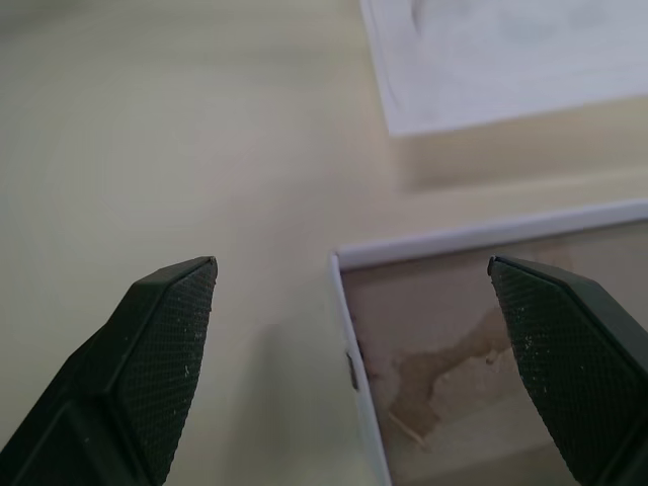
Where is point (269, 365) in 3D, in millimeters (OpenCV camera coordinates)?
(-16, 39, 128)

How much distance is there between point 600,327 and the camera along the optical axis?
64 millimetres

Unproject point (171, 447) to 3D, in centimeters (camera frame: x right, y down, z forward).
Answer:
(-2.6, 3.7, 7.1)

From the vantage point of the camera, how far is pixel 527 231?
142mm

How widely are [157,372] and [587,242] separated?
14.7 centimetres

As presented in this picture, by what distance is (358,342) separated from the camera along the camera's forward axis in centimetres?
12.4

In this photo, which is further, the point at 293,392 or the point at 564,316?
the point at 293,392

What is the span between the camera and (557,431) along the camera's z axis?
0.07 m

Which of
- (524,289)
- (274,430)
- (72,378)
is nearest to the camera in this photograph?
(72,378)

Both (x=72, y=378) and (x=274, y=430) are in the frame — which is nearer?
(x=72, y=378)

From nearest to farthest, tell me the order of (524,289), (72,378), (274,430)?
(72,378) < (524,289) < (274,430)

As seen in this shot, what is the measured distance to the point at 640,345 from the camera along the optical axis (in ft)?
0.20

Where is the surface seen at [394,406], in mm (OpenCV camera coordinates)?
(23, 49, 119)

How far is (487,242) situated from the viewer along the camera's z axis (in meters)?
0.14

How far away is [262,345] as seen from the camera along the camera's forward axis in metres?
0.13

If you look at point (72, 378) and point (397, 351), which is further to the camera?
point (397, 351)

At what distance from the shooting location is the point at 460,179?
15.4 centimetres

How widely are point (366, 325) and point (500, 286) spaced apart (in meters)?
0.04

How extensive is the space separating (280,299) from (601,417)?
94 millimetres

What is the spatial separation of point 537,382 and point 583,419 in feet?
0.05

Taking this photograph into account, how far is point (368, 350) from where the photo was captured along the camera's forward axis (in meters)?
0.12

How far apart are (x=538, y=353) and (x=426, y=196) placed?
0.276 feet
